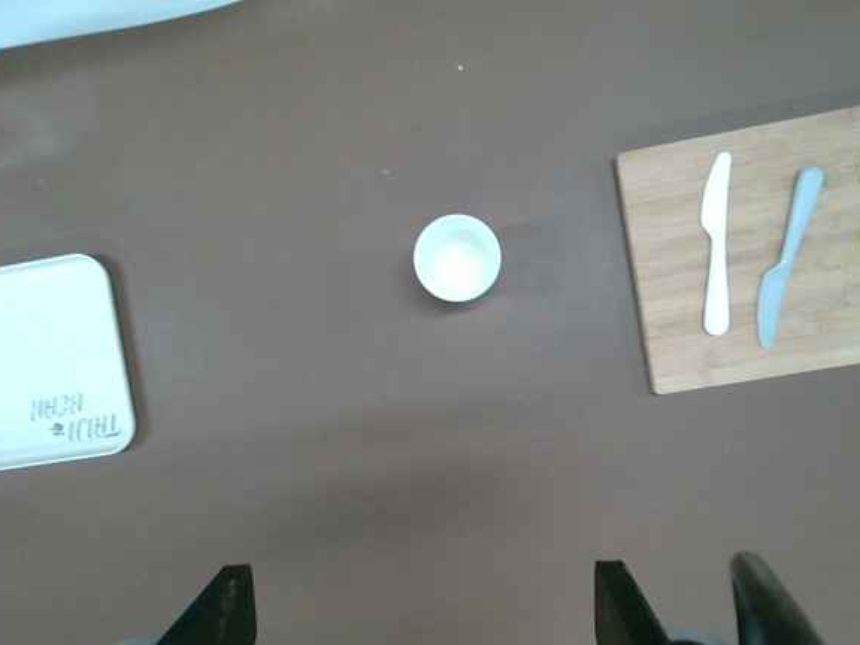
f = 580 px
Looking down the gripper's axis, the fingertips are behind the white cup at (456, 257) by 16.5 inches.
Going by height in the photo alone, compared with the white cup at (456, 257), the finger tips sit lower.
